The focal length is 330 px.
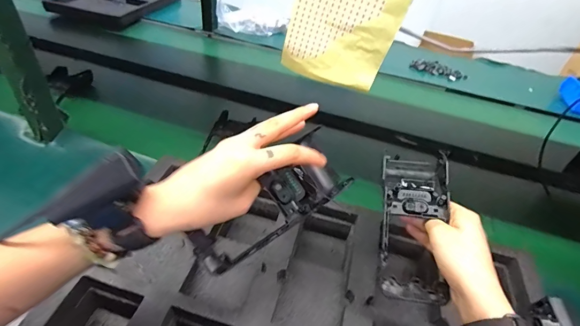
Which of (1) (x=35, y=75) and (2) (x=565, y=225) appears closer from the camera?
(1) (x=35, y=75)

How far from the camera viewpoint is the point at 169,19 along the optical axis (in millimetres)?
1495

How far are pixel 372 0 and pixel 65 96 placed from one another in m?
0.750

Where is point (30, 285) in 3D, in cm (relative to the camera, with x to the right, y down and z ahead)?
(-21.6, 10.2, 27.7)

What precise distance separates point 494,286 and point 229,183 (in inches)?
10.17

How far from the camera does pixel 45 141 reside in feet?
2.188

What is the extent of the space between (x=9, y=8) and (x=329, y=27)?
1.668 ft

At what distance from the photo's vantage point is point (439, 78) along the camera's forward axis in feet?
3.615

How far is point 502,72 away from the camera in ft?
3.945

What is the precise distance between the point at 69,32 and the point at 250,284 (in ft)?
4.016

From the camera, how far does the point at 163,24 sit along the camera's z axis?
1203mm

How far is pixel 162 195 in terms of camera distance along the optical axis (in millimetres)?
285

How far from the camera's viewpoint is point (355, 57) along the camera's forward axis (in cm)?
41.5

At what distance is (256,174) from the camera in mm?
296

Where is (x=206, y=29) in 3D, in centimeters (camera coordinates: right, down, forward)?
(-29.6, -47.2, 118.0)

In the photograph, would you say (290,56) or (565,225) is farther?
(565,225)

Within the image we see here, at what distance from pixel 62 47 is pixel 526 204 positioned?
1.338 metres

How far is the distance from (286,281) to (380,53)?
31.7cm

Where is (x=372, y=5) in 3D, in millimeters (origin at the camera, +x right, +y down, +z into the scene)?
(92, -177, 375)

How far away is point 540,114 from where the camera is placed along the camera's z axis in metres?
0.945

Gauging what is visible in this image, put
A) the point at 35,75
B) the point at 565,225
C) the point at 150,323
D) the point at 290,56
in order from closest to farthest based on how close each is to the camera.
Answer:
the point at 150,323 < the point at 290,56 < the point at 35,75 < the point at 565,225

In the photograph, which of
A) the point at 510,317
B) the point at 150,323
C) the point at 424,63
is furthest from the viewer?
the point at 424,63
